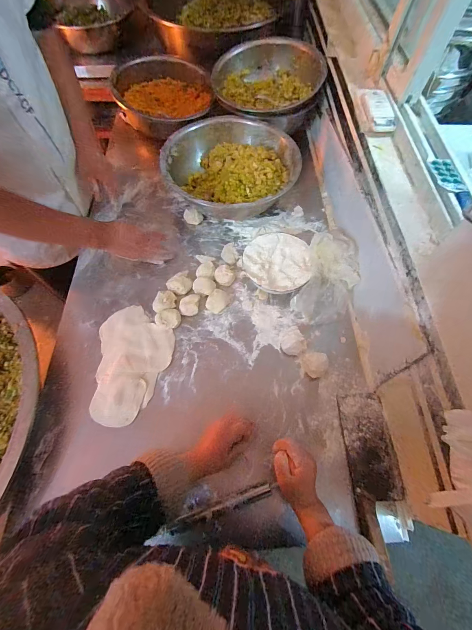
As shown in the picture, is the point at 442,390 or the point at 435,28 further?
the point at 435,28

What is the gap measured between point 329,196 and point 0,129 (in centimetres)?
80.3

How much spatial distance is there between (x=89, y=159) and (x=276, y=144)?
1.774 ft

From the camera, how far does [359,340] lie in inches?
25.70

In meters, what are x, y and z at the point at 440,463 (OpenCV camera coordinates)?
(0.319, 0.232, 0.440)

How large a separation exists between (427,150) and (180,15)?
1.27 m

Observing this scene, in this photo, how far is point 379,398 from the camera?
23.40 inches

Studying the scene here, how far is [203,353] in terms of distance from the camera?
642 millimetres

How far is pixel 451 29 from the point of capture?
541 millimetres

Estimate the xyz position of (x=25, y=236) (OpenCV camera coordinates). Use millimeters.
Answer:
(-541, -201, 724)

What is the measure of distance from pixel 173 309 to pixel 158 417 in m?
0.25

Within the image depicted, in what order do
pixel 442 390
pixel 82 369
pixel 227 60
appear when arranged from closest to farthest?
1. pixel 442 390
2. pixel 82 369
3. pixel 227 60

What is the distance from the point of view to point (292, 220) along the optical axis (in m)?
0.82

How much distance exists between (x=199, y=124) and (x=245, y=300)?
1.866ft

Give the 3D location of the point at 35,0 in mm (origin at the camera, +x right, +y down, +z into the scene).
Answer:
(-428, -670, 600)

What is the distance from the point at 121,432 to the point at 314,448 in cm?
38.7

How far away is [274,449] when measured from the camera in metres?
0.49

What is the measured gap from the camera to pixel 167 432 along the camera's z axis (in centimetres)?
56.6

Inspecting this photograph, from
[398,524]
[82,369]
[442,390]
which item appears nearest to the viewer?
[442,390]

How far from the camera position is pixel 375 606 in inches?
13.15

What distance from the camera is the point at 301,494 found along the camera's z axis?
1.453ft

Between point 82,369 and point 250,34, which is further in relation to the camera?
point 250,34

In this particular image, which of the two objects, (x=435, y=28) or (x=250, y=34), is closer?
(x=435, y=28)
